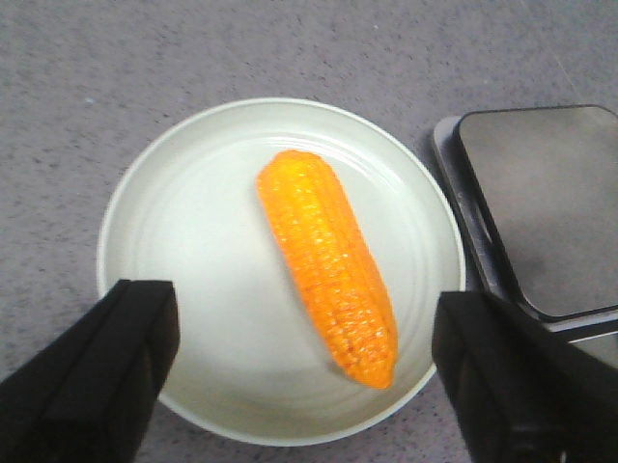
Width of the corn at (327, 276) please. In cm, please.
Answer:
approximately 4.5 cm
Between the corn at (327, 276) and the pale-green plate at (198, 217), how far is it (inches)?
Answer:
approximately 3.5 in
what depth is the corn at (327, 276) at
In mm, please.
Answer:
approximately 241 mm
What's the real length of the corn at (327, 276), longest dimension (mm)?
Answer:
approximately 135 mm
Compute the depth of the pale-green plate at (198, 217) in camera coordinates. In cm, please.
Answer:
approximately 28.0 cm
